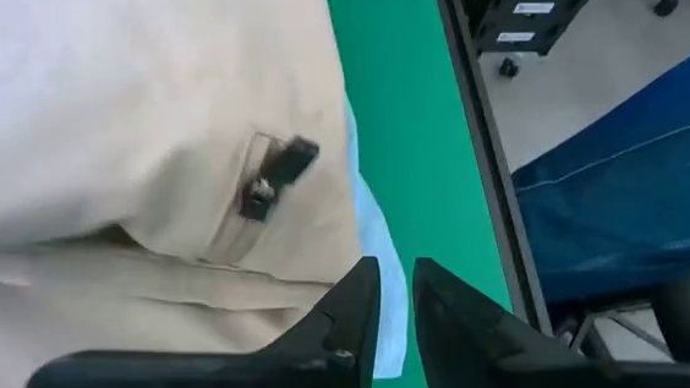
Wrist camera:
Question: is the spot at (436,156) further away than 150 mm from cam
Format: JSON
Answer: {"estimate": true}

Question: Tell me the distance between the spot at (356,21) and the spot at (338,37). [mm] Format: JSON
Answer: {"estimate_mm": 21}

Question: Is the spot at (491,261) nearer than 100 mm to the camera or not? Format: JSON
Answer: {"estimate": false}

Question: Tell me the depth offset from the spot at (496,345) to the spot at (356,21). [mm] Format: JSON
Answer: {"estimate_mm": 232}

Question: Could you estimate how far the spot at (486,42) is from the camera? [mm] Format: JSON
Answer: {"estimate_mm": 502}

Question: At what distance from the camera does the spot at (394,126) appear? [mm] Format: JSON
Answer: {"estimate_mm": 256}

